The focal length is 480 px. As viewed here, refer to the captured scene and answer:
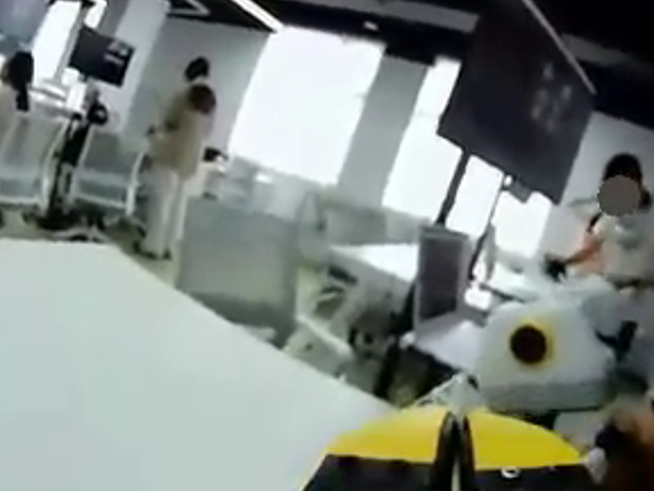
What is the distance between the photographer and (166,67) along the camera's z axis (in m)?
6.29

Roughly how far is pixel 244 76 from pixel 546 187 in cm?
535.8

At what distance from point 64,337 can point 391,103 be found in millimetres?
4782

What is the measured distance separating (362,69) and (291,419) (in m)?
5.01

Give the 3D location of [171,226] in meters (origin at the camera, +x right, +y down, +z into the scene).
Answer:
(-1.250, -0.122, 3.698)

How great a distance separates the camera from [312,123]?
5.41 m

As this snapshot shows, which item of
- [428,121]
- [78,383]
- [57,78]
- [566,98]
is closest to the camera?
[78,383]

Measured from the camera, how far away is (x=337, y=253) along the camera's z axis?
96.48 inches

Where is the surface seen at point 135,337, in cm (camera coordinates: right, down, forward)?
(-36.2, 17.3, 83.4)

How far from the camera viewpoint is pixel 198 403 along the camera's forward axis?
0.71m

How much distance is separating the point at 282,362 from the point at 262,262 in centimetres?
73.7

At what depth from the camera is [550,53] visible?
0.91m

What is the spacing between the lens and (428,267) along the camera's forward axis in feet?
3.27

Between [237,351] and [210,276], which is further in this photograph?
[210,276]

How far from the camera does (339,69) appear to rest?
5.33m

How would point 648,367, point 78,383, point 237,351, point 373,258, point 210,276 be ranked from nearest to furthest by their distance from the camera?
point 78,383, point 237,351, point 210,276, point 373,258, point 648,367

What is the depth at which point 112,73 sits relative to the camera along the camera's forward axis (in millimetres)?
3330

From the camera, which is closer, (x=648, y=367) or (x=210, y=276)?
(x=210, y=276)

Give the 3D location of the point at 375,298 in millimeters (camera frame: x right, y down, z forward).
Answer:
(241, 270, 2423)

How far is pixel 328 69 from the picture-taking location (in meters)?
5.39

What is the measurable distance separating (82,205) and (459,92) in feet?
9.36

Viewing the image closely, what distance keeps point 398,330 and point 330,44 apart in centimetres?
501.7

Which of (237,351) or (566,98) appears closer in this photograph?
(237,351)
